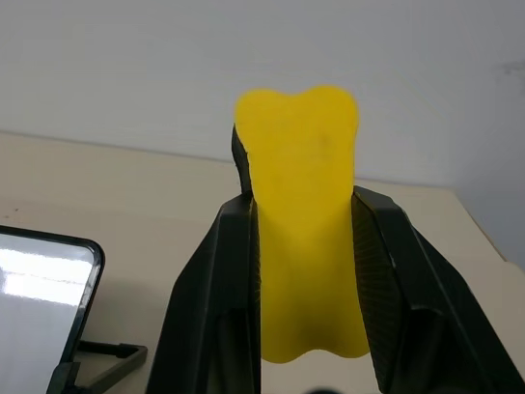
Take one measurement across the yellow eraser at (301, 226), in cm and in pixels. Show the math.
Real span ≈ 6.4 cm
Edges: (295, 94), (308, 350)
Span in pixels = √((308 - 295)² + (350 - 94)²) = 256 px
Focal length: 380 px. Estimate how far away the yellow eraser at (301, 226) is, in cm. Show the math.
Distance from the camera = focal length × real span / span in pixels = 380 × 6.4 / 256 = 9.5 cm
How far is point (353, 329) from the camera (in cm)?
9.3
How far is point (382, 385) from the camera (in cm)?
7.2
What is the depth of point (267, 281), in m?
0.09
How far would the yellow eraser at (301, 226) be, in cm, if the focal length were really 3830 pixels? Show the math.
Distance from the camera = focal length × real span / span in pixels = 3830 × 6.4 / 256 = 95.8 cm
